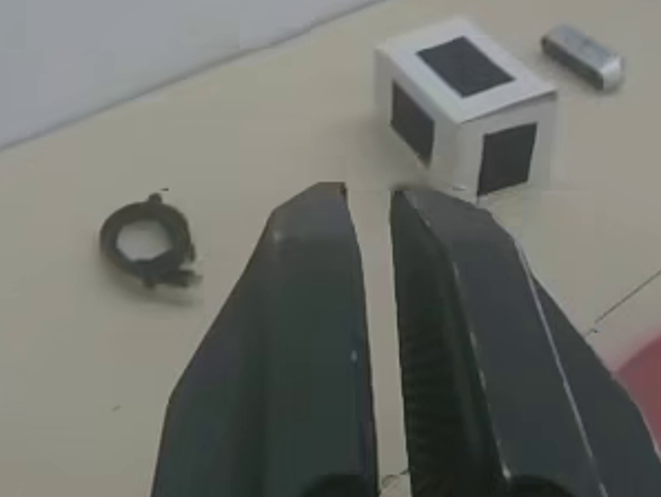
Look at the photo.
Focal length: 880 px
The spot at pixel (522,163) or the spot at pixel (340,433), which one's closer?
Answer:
spot at pixel (340,433)
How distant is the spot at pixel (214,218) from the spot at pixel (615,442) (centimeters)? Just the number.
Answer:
45.8
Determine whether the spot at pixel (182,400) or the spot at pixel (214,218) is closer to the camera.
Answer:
spot at pixel (182,400)
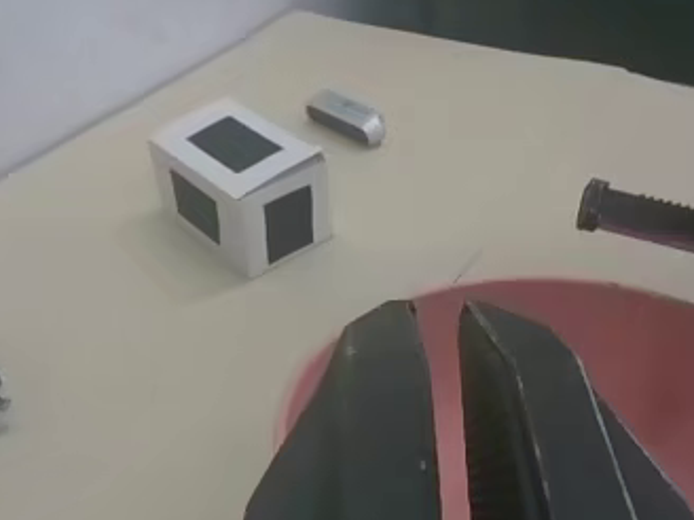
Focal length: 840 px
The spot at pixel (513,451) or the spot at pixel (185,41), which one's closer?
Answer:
spot at pixel (513,451)
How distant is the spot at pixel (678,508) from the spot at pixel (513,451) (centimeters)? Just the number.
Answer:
1.4
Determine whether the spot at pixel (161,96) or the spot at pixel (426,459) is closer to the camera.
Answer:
spot at pixel (426,459)
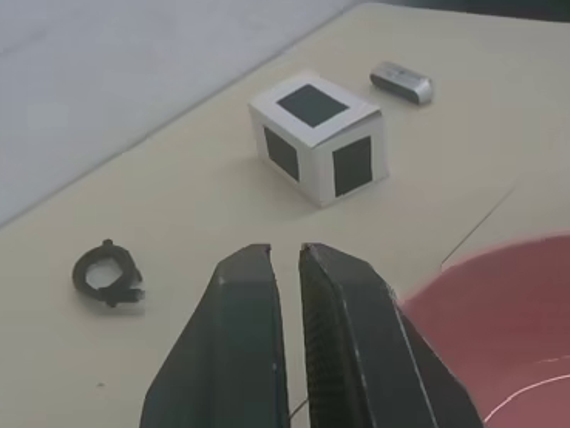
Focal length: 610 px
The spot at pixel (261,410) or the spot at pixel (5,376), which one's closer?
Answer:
spot at pixel (261,410)
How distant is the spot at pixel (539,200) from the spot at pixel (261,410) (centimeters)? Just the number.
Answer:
44.0
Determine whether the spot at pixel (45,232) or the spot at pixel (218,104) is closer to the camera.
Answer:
spot at pixel (45,232)
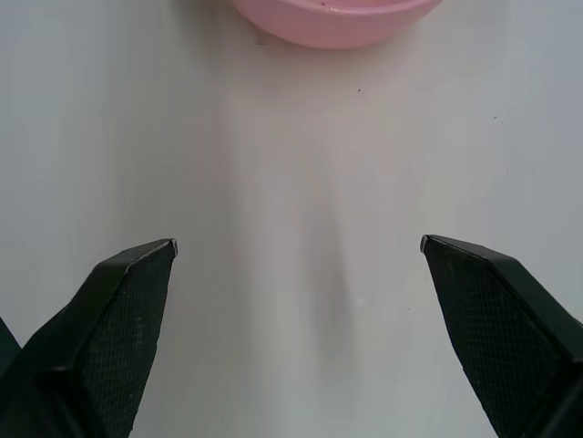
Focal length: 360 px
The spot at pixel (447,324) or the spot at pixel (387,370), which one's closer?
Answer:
spot at pixel (447,324)
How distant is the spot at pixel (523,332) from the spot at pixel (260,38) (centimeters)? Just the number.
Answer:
17.2
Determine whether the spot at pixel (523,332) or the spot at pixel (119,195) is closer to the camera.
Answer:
spot at pixel (523,332)
